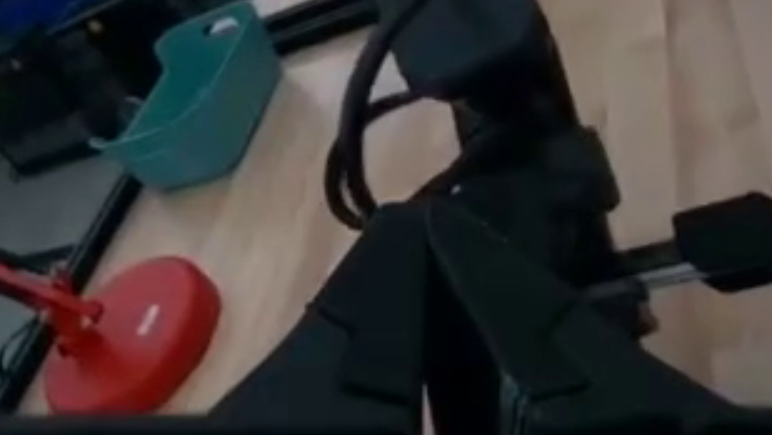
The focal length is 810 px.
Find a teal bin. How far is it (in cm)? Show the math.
Pixel: (181, 146)
Edges: (146, 181), (256, 14)
Size in pixels = √((256 − 146)² + (181 − 14)²) = 200 px
True size ≈ 20.0 cm
Distance = focal length × true size / size in pixels = 810 × 20.0 / 200 = 81.0 cm
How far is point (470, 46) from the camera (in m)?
0.305
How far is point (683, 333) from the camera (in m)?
0.407
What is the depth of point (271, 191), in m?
0.709
